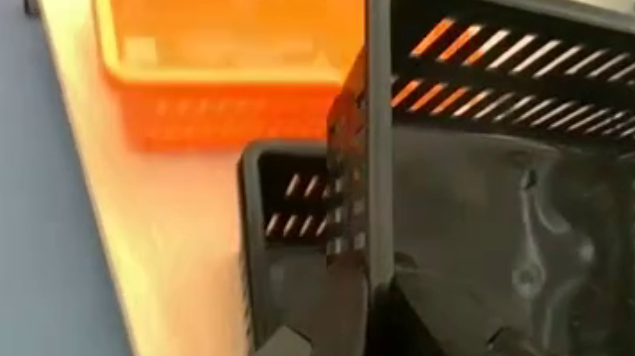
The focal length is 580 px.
(1) Is the distance from the camera to the surface at (502, 18) smaller than the distance from the camera to the surface at (22, 162)? True or false?
Solution: true
(2) Need the farther of the surface at (134, 8) and the black basket @ (598, 191) from the camera.
Solution: surface at (134, 8)
